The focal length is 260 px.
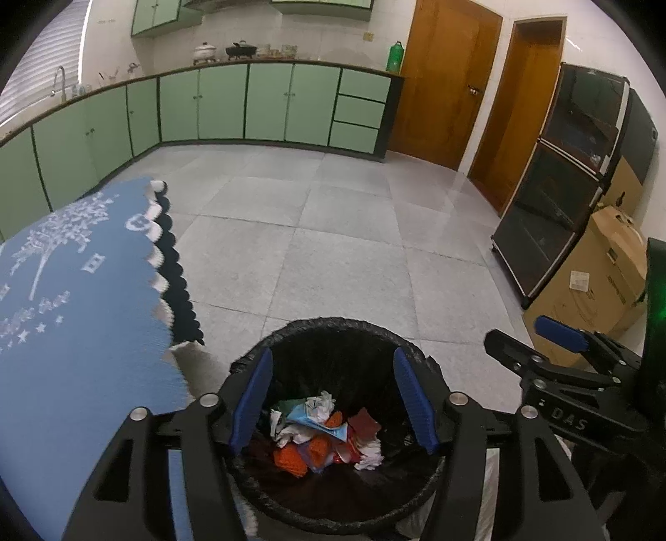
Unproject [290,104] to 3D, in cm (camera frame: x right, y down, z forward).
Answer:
(-32.9, -137.2, 158.5)

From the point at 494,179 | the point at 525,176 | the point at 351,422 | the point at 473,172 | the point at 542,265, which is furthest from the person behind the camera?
the point at 473,172

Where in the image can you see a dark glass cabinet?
(561, 187)

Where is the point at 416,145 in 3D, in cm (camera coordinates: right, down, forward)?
(83.5, -137.8, 218.6)

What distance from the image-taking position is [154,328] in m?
0.14

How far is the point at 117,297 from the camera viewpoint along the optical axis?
0.14m

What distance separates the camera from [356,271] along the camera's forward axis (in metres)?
0.96

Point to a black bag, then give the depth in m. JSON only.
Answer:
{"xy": [333, 328], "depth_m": 0.409}

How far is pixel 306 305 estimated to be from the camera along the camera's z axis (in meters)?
0.81

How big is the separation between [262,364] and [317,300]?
2.390 ft

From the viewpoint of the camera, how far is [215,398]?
0.07 metres

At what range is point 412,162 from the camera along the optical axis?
6.844ft

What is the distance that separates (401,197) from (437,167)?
1.10 metres

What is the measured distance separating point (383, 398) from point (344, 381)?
0.282 ft

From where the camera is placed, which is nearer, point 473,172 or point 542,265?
point 542,265

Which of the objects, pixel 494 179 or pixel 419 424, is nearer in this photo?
pixel 419 424

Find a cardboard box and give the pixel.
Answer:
(603, 266)

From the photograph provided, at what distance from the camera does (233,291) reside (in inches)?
31.39

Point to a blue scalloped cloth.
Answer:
(75, 291)

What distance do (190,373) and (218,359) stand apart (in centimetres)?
9.2

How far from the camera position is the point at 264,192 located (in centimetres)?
127.4
